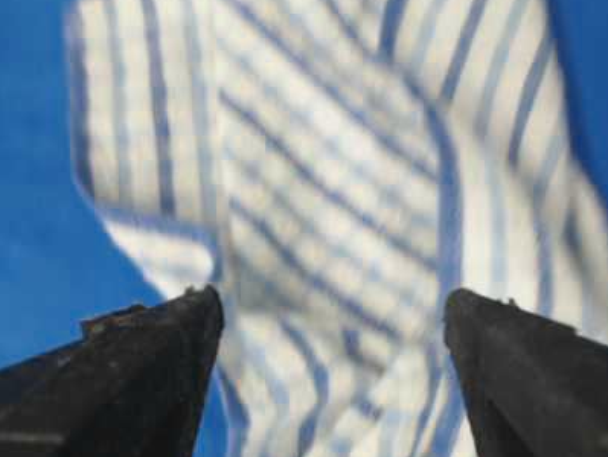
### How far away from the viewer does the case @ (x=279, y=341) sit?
case not found

### If you stretched a string from the towel @ (x=354, y=150) straight to pixel (x=232, y=247), how long would it be?
50 mm

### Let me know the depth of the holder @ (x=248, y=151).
no holder in view

